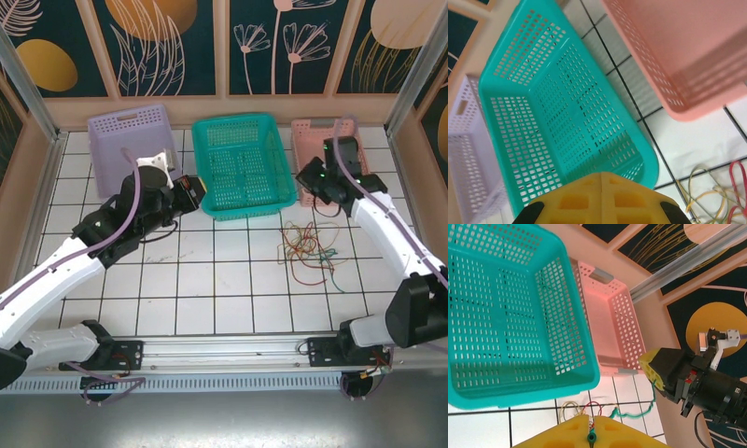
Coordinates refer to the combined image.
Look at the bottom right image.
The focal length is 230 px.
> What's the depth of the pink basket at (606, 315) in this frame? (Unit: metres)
0.711 metres
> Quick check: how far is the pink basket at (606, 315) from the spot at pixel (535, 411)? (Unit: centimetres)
39.1 centimetres
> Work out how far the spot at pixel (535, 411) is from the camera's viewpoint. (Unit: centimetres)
41.1 centimetres
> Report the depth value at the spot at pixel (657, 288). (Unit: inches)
33.7 inches
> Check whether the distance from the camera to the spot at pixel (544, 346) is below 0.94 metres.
Yes
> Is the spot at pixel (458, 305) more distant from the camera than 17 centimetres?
Yes
